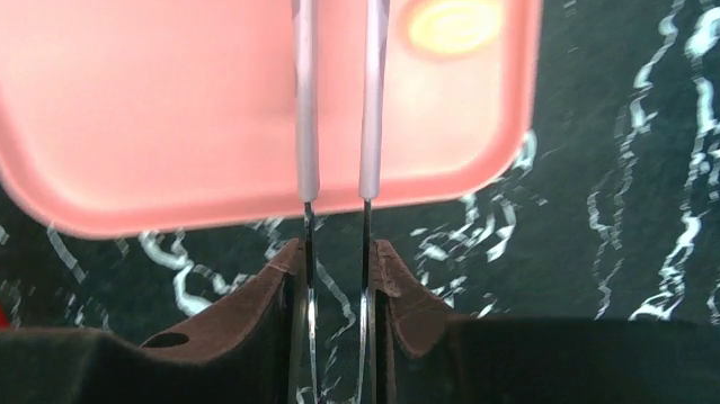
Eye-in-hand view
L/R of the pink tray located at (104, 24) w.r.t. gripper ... Left
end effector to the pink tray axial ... 0.087 meters
